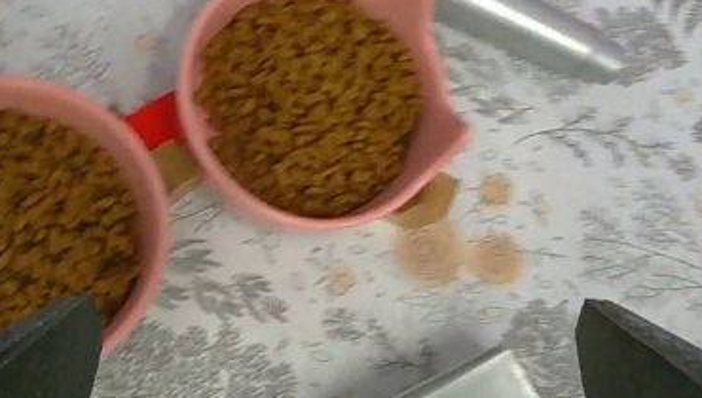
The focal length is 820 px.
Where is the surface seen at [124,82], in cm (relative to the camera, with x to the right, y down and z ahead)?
(-11.1, -5.7, 39.8)

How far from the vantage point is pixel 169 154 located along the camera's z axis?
375mm

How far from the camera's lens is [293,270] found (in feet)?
1.337

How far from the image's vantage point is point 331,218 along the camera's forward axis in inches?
15.04

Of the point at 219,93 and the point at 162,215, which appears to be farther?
the point at 219,93

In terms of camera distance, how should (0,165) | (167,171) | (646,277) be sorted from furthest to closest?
(646,277)
(167,171)
(0,165)

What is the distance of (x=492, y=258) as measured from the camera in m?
0.447

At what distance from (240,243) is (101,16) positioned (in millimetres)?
131

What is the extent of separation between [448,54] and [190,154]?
171mm

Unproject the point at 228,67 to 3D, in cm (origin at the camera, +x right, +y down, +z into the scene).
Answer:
(-5.7, -6.1, 38.0)

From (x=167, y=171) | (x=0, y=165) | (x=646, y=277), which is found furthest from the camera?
(x=646, y=277)

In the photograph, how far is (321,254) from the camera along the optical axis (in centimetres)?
41.5

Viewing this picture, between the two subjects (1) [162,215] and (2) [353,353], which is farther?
(2) [353,353]

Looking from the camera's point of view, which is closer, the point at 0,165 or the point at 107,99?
the point at 0,165

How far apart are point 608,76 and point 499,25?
0.251ft

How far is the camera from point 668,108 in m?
0.511

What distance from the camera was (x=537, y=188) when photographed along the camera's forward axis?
467 millimetres

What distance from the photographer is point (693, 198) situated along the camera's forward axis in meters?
0.503

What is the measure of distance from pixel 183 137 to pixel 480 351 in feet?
0.628

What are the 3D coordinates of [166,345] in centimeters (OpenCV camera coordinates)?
(-8.7, 6.9, 37.9)

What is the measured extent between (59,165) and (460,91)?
0.734ft

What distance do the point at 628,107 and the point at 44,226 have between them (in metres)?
0.347

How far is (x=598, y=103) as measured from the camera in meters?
0.494
